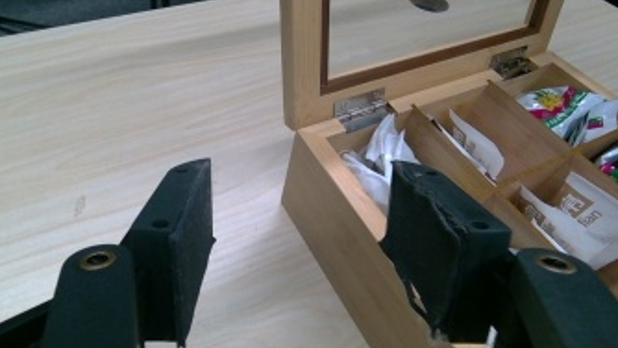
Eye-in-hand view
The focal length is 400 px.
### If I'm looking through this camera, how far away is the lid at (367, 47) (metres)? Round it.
0.25

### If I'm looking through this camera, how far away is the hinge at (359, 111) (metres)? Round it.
0.24

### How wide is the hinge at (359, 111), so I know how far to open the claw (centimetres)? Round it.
2

